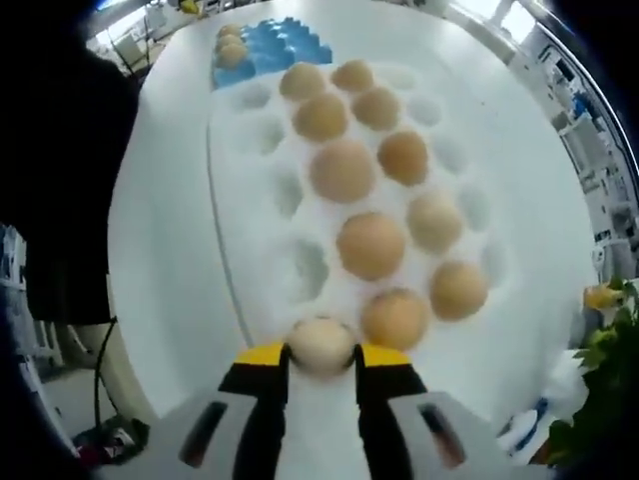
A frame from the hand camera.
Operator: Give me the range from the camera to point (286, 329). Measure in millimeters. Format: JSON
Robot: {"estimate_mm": 124}
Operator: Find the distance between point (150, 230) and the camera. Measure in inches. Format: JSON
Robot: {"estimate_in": 6.2}
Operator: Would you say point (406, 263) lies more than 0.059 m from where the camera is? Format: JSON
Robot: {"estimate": true}
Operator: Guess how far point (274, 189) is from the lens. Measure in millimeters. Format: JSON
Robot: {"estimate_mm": 136}
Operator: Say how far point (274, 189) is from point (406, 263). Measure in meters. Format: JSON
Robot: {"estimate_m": 0.101}
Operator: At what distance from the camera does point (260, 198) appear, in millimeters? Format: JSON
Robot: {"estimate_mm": 135}
